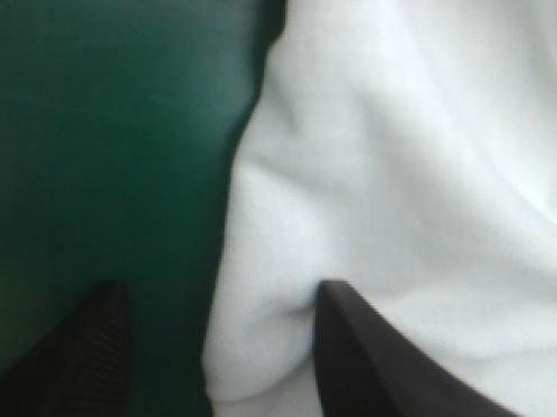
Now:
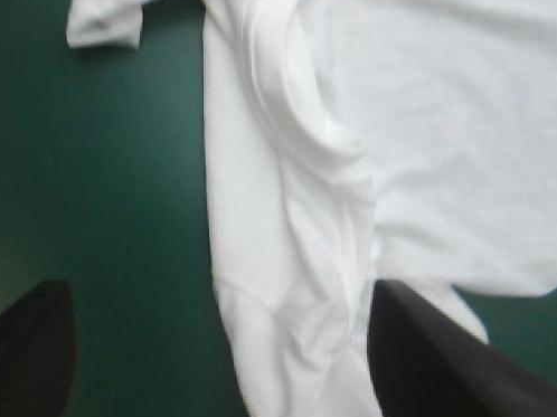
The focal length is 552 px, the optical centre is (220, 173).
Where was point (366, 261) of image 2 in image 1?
[443, 223]
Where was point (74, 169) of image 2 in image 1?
out of view
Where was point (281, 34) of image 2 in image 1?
out of view
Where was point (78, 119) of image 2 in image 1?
out of view
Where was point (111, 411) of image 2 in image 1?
out of view
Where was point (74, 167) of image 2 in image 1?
out of view
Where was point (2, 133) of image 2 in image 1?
out of view
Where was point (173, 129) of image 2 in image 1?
out of view
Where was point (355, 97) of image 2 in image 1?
out of view
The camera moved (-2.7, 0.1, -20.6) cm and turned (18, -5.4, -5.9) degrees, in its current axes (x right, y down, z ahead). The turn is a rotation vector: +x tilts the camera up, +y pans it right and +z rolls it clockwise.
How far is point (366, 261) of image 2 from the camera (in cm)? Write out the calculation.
In image 1: (443, 223)
Lens distortion: small
Corrected for the turn = (443, 223) rotated by (-18, 5.4, 5.9) degrees = (514, 446)
Shift in y = 446 - 261 = 185 px
Pixels from centre = 446 - 173 = 273 px
Depth = (focal length * move down - pixels from centre * move ahead) / shift = (552 * 0.1 - 273 * (-20.6)) / 185 = (55.2 - (-5623.8)) / 185 = 5679 / 185 = 30.7 cm
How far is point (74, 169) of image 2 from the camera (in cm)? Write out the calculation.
In image 1: out of view, so can't triangulate
Depth ~ 31.2 cm
